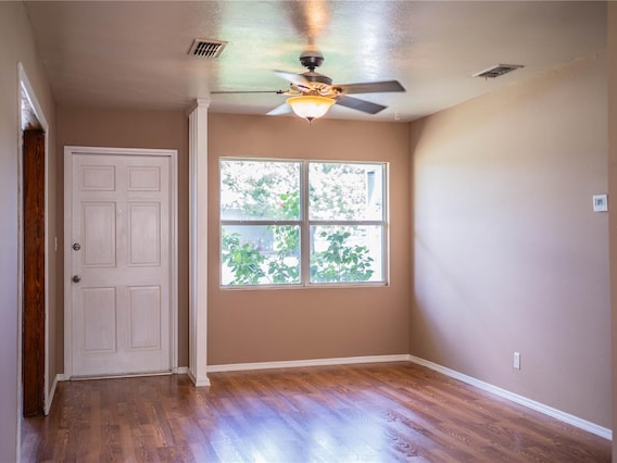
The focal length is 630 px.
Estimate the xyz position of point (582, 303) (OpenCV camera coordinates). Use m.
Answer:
(1.84, 0.49, 4.24)

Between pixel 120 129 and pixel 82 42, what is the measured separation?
199cm

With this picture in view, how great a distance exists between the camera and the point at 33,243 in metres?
4.37

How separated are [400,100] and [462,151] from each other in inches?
28.7

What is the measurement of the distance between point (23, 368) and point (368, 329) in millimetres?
3356

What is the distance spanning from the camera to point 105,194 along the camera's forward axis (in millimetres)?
5792

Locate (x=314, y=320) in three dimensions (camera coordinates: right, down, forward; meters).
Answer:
(0.06, 0.88, 6.30)

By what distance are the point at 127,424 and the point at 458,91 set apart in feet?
11.8

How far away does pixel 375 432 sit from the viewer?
413cm

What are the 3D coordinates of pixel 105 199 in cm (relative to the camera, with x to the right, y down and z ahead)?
(-186, -29, 579)

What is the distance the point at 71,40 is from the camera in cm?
382

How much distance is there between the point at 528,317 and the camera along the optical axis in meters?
4.76

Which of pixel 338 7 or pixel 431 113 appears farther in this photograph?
pixel 431 113

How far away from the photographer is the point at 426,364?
6.21 meters

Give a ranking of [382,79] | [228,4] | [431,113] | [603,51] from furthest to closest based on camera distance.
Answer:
1. [431,113]
2. [382,79]
3. [603,51]
4. [228,4]

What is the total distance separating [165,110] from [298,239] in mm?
1778

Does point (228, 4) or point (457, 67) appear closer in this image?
point (228, 4)

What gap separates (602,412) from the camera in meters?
4.05

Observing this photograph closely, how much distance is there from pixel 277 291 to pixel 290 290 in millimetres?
134

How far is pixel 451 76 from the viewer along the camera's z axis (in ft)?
15.4

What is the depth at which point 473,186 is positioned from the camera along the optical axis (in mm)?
5470

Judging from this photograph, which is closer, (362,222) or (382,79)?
(382,79)

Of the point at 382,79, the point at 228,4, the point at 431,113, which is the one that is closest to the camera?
the point at 228,4
